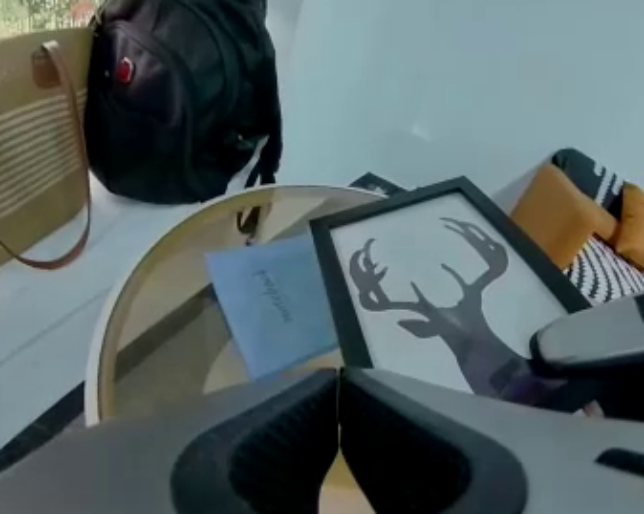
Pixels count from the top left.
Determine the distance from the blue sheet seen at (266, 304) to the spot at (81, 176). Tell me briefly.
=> It's about 38.1 cm.
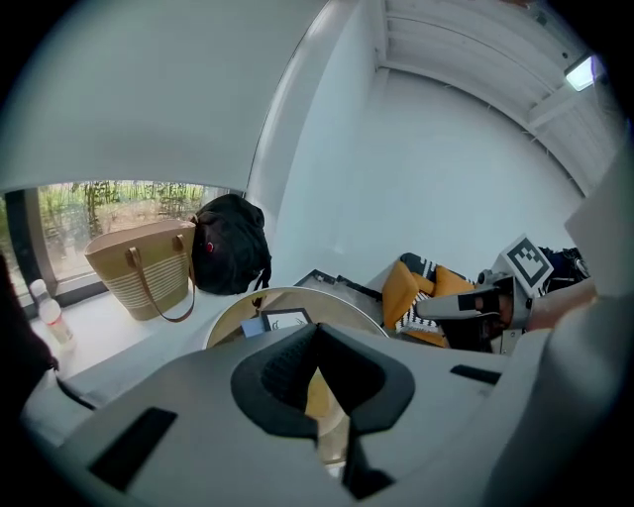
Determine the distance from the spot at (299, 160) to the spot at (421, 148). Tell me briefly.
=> It's about 146.9 cm.
